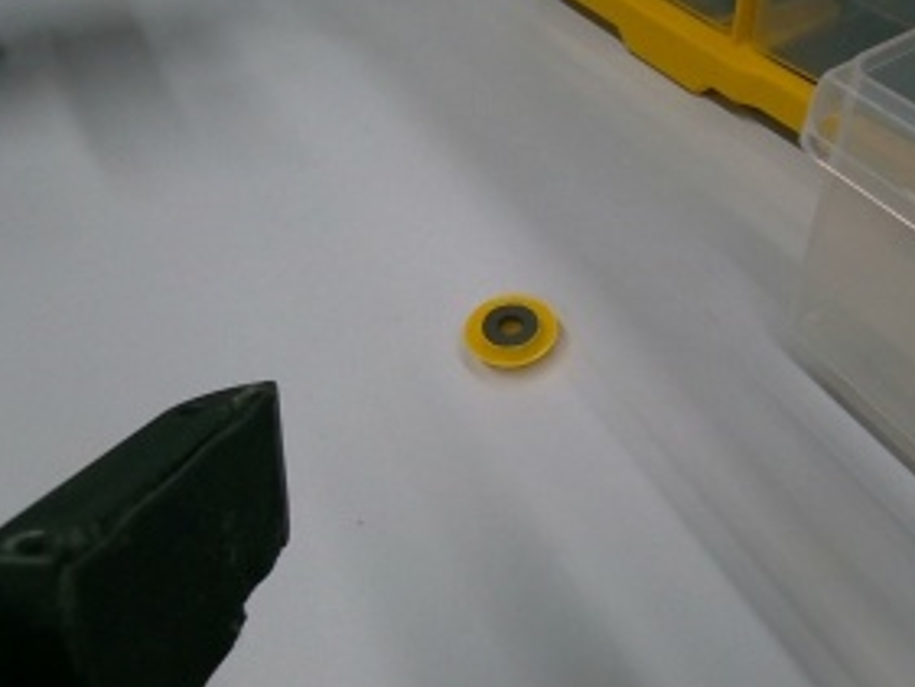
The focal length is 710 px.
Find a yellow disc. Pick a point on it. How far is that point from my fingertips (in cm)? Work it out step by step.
Where the fingertips would meet: at (614, 392), depth ≈ 11.2 cm
Yellow disc: at (516, 327), depth ≈ 23.0 cm
Ahead = object depth − fingertip depth = 23.0 − 11.2 = 11.8 cm
Right of the fingertips ≈ -2.3 cm
Down from the fingertips ≈ -1.4 cm
Straight-line distance = √(ahead² + right² + down²) = √(11.8² + (-2.3)² + (-1.4)²) = 12.1 cm
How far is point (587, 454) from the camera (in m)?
0.201
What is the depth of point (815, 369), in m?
0.217
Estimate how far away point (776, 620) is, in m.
0.170
